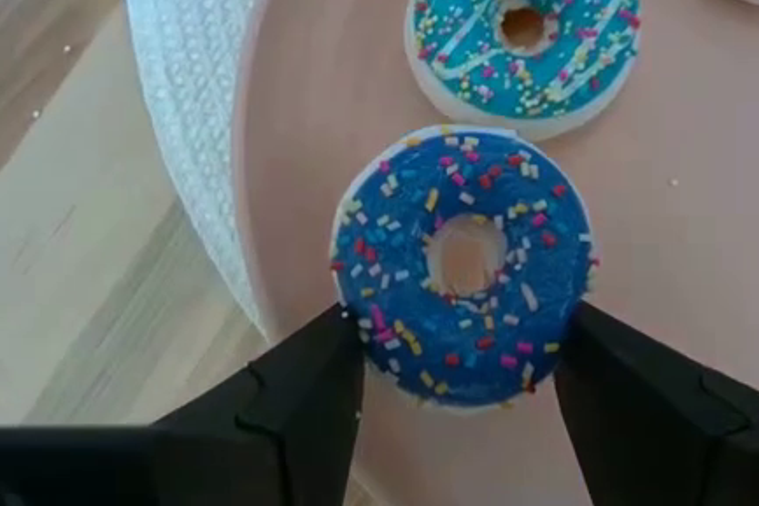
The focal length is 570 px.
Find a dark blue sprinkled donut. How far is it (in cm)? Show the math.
Pixel: (461, 263)
Edges: (401, 388), (513, 135)
Size in the image = √((513 − 401)² + (388 − 135)²) = 277 px
True size ≈ 4.5 cm
Distance from the camera = focal length × true size / size in the image = 570 × 4.5 / 277 = 9.3 cm
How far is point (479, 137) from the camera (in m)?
0.093
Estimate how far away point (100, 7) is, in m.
0.144
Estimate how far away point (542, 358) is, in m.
0.088
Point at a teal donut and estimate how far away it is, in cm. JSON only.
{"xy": [521, 25], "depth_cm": 11.7}
